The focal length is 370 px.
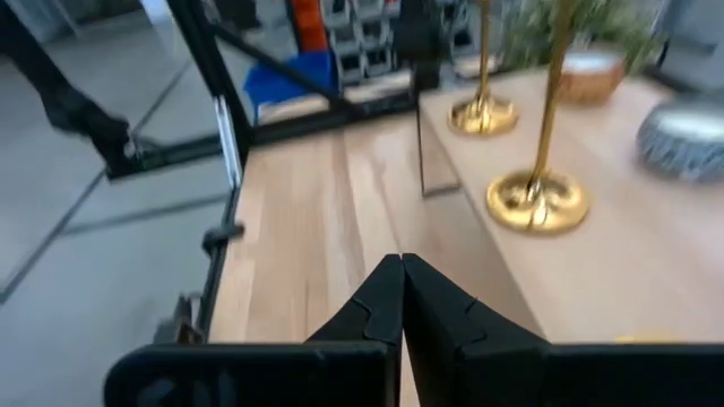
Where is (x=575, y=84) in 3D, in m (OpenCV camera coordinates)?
(0.194, -0.112, 0.335)

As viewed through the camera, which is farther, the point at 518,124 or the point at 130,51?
the point at 130,51

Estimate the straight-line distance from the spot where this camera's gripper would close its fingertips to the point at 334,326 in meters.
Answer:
0.05

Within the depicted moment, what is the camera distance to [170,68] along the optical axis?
419.3 cm

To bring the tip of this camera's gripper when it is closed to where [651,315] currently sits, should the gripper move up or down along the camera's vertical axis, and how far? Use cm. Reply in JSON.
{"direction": "down", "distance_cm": 3.9}

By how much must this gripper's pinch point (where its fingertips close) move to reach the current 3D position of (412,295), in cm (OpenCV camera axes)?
(0.0, 0.2, -2.5)

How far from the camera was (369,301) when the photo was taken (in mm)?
74

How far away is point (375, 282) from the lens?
83 mm

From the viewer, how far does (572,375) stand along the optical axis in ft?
0.11

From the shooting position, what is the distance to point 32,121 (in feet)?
11.90

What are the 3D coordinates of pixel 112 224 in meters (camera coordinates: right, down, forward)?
(-1.453, 0.106, 2.106)

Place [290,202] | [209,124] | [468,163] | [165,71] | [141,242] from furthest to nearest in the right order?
[165,71] → [209,124] → [141,242] → [290,202] → [468,163]

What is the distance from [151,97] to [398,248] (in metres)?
3.94

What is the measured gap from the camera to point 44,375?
4.641ft

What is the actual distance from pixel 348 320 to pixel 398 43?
63.8 centimetres

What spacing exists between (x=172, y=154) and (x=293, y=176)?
28.2 centimetres

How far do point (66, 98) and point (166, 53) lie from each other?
4.82 m

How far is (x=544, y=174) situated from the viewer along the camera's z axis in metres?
0.26

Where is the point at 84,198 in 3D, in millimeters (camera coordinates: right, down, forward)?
(-1832, -50, 2383)

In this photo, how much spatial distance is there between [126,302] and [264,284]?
1.55 m

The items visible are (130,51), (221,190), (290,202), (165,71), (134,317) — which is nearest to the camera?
(290,202)

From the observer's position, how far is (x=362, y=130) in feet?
2.26

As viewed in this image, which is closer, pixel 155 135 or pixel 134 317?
pixel 134 317

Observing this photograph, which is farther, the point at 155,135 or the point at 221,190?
the point at 155,135

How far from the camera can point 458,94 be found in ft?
1.34

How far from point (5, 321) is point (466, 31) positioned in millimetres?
2783

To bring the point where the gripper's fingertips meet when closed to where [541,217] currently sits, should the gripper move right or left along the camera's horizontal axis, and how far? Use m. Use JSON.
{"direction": "right", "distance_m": 0.106}
